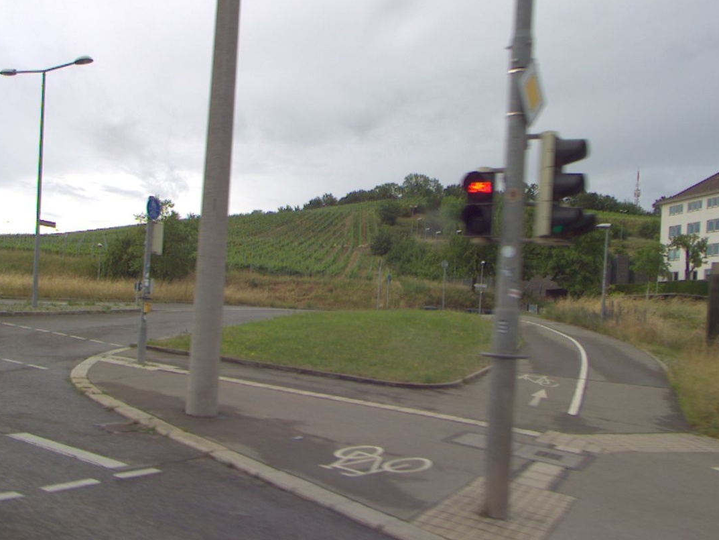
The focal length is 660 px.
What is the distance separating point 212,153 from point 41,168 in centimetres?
1689

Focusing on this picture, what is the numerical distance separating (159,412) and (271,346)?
8.43 m

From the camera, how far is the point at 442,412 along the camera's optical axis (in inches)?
396

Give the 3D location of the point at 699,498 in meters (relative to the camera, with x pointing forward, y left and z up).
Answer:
(6.69, -3.38, -2.19)

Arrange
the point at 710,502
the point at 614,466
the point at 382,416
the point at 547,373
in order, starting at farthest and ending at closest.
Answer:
the point at 547,373, the point at 382,416, the point at 614,466, the point at 710,502

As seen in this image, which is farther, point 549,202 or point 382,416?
point 382,416

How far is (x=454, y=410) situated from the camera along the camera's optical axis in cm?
1041

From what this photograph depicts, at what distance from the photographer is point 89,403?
28.2ft

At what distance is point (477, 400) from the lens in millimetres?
11369

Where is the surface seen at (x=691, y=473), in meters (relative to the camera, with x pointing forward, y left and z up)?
(7.71, -3.79, -2.25)

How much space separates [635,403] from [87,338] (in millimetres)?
12644

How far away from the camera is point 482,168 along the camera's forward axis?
5764mm

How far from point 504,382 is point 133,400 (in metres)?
5.62

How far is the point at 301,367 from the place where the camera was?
13372 millimetres

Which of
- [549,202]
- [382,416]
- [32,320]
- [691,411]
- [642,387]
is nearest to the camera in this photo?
[549,202]

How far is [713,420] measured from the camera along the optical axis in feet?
34.5

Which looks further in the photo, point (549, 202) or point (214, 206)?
point (214, 206)

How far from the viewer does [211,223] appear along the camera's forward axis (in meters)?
8.47

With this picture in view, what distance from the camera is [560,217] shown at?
17.8 ft

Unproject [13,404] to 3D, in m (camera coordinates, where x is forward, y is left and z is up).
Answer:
(7.91, 4.33, -1.61)

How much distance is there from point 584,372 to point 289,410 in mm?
8434

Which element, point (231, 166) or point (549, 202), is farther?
point (231, 166)

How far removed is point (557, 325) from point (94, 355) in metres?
19.8
